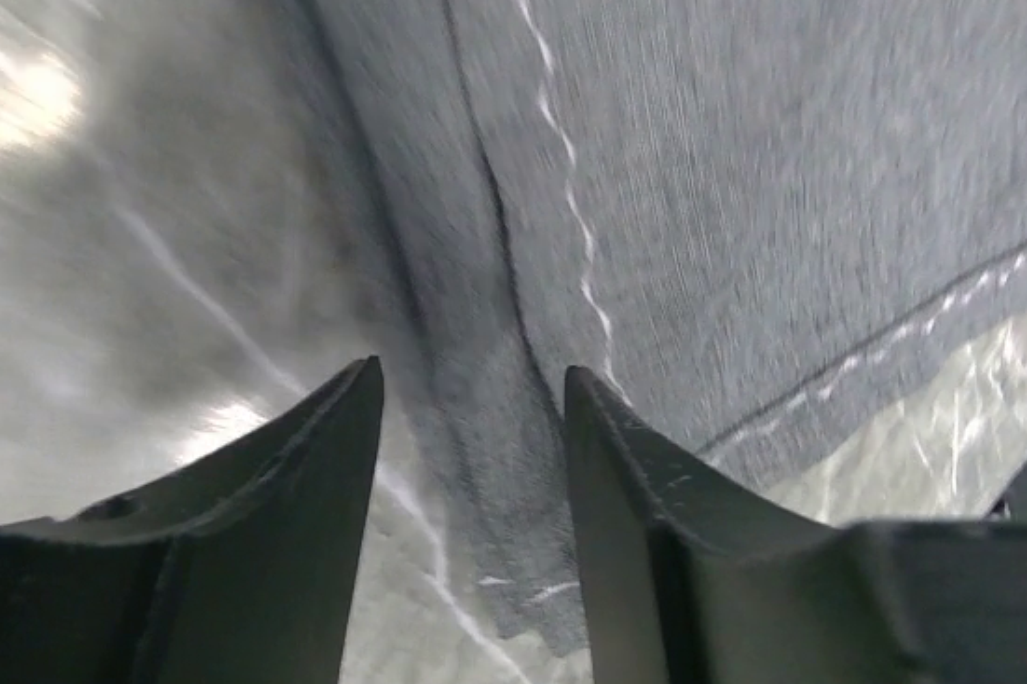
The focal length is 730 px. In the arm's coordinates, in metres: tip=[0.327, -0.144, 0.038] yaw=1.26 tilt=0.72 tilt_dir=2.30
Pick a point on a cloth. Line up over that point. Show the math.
Cloth: at (716, 123)
Going straight down, the gripper lands at: (427, 338)
Error right in the picture ≈ 0.078 m
Error up in the picture ≈ 0.050 m
Picture right, in the arm's axes = (cos(yaw), sin(yaw)) = (cos(1.26), sin(1.26)) = (0.306, 0.952)
Picture up, in the arm's axes = (-sin(yaw), cos(yaw)) = (-0.952, 0.306)
Move = error right × picture right + error up × picture up = 0.078 × (0.306, 0.952) + 0.050 × (-0.952, 0.306) = (-0.024, 0.090) m
New position = tip + move = (0.327, -0.144) + (-0.024, 0.090) = (0.303, -0.054) m
Distance to move = √((-0.024)² + 0.090²) = 0.093 m
Already lined up (within 0.02 m)? 0.093 ≥ 0.02, so no
